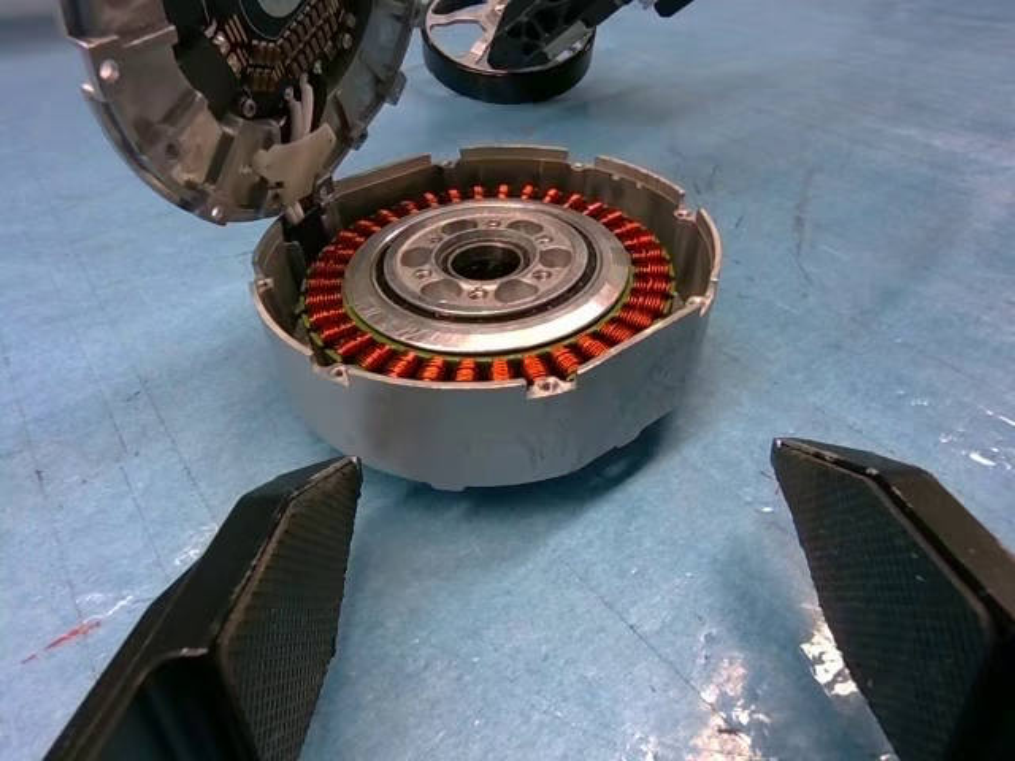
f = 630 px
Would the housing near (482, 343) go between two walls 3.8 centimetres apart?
Nope.
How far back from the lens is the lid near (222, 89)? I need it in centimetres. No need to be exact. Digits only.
11
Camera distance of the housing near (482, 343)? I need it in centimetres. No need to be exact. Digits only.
11
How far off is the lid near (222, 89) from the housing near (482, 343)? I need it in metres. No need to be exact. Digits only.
0.06
